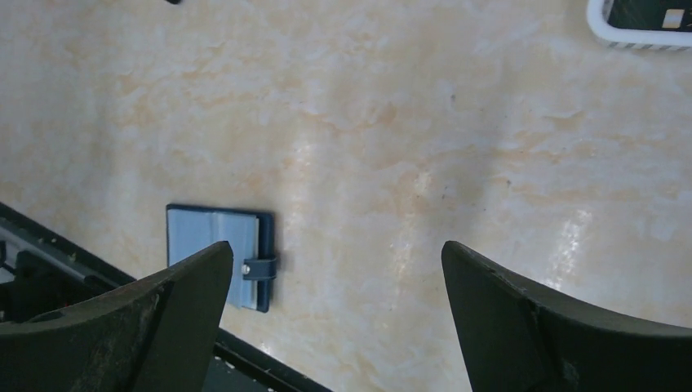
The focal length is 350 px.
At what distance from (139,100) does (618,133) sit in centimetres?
50.0

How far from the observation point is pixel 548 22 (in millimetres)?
267

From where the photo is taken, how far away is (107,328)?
0.227ft

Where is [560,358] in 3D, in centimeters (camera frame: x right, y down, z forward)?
(4.3, 3.2, 6.9)

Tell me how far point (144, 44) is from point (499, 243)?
46.1 centimetres

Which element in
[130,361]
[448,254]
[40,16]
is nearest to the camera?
[130,361]

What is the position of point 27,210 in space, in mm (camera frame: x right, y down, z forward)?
(-502, 19, 549)

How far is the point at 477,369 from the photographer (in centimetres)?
11.1

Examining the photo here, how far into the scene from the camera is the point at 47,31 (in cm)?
50.5

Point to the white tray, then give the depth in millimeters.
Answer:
(636, 41), 217 millimeters

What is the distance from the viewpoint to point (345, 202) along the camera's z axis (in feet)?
1.112

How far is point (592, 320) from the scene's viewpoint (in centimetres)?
7.0

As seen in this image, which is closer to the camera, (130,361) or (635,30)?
(130,361)

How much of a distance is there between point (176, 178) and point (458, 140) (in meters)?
0.324

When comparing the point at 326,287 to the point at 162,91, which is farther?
the point at 162,91

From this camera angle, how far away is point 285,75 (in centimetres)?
35.8

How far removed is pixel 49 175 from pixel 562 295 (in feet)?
2.176

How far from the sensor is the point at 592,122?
26.0 cm
